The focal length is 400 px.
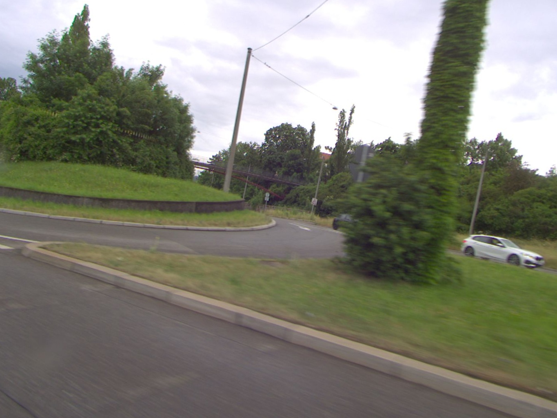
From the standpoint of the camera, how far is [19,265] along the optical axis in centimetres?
725

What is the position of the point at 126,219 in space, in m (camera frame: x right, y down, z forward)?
(-6.64, 0.42, 17.66)

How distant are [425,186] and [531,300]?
3.17 metres

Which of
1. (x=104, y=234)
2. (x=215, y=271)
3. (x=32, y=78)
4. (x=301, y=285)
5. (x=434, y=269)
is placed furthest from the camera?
(x=32, y=78)

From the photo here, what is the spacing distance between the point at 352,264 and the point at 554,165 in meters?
57.1

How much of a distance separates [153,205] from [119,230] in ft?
15.0

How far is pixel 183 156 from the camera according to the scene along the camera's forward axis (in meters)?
31.9

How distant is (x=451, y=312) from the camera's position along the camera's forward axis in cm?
691

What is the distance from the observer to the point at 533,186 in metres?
51.1

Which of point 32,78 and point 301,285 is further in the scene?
point 32,78

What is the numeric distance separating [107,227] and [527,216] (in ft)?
147

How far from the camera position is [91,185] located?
20927 mm

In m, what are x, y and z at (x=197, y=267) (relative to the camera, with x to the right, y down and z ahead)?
(-1.77, 1.22, 8.80)

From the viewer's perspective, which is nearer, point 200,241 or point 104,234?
point 104,234

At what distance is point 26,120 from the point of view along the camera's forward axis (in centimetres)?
2517

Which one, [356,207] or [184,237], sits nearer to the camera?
[356,207]

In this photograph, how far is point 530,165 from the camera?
51553 millimetres

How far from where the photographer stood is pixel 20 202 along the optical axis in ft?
60.5

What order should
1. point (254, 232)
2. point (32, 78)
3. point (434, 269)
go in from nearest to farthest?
point (434, 269)
point (254, 232)
point (32, 78)

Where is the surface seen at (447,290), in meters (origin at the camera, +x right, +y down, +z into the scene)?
(3.77, 1.74, 8.94)

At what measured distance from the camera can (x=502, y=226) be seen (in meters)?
45.4

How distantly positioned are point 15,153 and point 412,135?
2466cm

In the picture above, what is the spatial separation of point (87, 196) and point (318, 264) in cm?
1319
